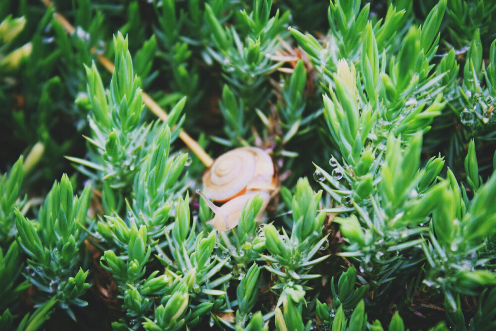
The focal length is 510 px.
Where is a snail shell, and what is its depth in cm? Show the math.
Pixel: (237, 184)
Opposite edges: (208, 223), (263, 151)
Size in pixels = sqrt((263 - 208)^2 + (223 - 151)^2) = 91 px
True size: about 2.0 cm
Depth = focal length * true size / size in pixels = 510 * 2.0 / 91 = 11.2 cm
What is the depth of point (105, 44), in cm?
13.3
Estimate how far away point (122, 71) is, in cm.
10.4
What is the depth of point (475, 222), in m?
0.09
